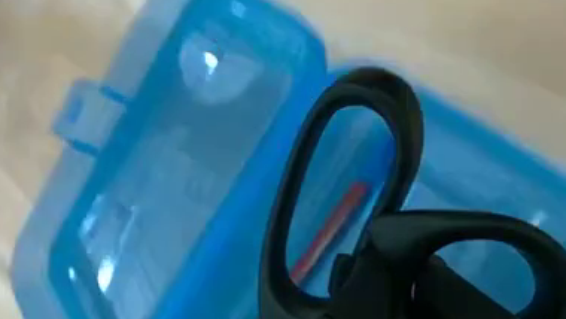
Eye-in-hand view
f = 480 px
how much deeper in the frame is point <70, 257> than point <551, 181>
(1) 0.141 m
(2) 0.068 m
1
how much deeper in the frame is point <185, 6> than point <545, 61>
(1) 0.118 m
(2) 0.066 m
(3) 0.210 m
1
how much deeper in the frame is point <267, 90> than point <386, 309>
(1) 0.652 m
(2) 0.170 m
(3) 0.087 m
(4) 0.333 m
2
